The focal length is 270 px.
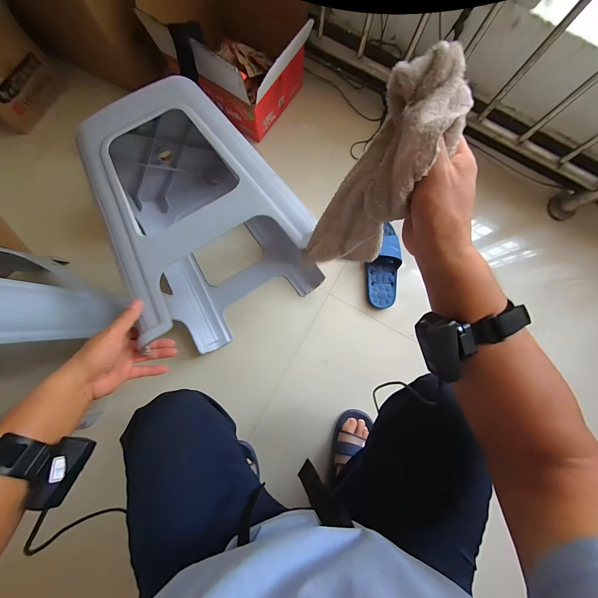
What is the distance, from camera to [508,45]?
673 millimetres

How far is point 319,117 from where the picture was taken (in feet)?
3.37

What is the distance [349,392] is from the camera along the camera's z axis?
77.5 centimetres

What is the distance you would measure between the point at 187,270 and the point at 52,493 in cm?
54.8

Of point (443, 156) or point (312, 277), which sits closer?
point (443, 156)

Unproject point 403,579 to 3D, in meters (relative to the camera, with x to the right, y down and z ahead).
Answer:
(0.082, 0.221, 0.211)

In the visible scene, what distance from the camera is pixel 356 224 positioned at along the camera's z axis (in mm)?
350

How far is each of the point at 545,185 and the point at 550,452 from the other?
3.607 feet

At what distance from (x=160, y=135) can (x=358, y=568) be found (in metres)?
0.84

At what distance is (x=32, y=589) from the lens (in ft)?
1.50

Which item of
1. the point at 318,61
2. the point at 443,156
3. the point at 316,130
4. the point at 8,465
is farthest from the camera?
the point at 316,130

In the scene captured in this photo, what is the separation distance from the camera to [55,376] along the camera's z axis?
1.089ft

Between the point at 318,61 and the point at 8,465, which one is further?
the point at 318,61

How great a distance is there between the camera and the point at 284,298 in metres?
0.80

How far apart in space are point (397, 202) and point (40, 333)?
596mm

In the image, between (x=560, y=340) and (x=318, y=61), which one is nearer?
(x=318, y=61)

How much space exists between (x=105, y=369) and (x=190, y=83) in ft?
1.93

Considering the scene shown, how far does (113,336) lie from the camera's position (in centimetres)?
38.0

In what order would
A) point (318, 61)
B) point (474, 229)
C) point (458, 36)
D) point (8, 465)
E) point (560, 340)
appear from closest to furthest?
point (8, 465), point (458, 36), point (318, 61), point (560, 340), point (474, 229)

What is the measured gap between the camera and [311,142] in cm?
108.2

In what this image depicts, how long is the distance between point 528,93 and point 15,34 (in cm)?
144.7

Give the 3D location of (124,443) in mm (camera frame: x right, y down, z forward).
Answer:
(-279, 231, 431)

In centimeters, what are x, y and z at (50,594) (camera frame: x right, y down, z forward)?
(-43.7, 52.1, 47.3)
